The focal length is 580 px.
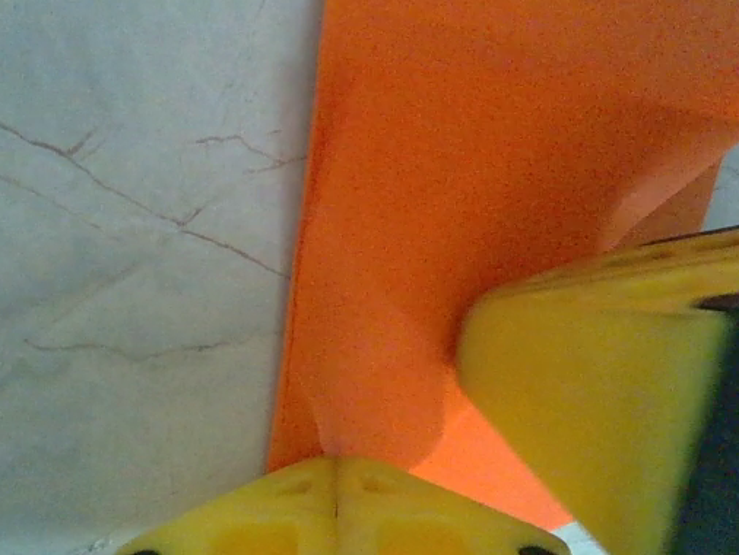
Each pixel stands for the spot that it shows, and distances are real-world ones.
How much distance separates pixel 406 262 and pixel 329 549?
0.04 meters

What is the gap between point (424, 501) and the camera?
74 mm

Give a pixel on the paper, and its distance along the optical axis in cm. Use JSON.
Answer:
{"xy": [514, 138], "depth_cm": 9.2}

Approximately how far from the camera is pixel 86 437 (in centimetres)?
7.0

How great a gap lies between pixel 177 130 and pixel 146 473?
0.05 meters

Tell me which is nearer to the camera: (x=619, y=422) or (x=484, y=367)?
(x=619, y=422)

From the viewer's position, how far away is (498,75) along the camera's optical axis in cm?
8.6

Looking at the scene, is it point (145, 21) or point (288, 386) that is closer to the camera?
point (145, 21)

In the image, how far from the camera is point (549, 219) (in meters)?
0.10

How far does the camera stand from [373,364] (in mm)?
91

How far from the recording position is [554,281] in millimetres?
93

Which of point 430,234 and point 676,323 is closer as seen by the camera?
point 676,323

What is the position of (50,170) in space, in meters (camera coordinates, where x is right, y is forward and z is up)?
(-0.034, 0.058, 0.011)

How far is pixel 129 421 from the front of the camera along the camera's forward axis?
0.07m

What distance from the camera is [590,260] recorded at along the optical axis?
0.11 m

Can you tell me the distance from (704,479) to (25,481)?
8.0 centimetres

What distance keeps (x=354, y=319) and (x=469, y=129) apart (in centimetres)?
3.3

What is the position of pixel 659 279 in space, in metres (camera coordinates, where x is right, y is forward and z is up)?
(0.039, 0.080, 0.000)
